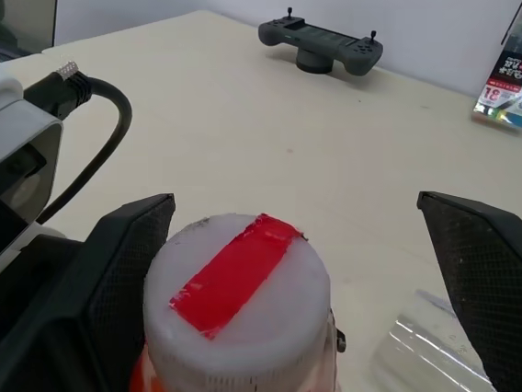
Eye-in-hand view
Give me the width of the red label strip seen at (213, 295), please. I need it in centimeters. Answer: Something like 1.1cm.
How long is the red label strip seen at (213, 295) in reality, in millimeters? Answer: I'd say 28mm.
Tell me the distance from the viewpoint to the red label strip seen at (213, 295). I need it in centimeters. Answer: 6.7cm from the camera.
